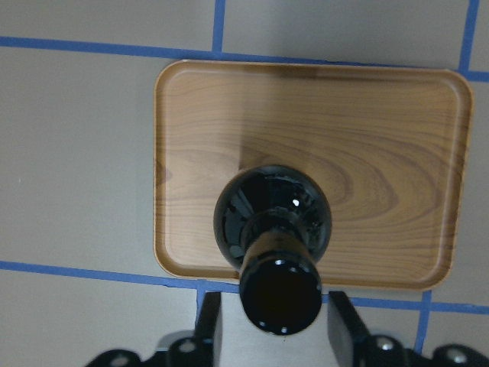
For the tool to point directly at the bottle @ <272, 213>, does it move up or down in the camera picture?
Up.
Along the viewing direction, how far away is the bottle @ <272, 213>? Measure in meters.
Approximately 0.188 meters.
